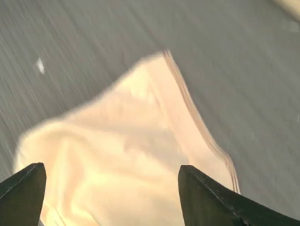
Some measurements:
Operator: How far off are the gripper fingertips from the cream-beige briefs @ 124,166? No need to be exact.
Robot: About 12 centimeters
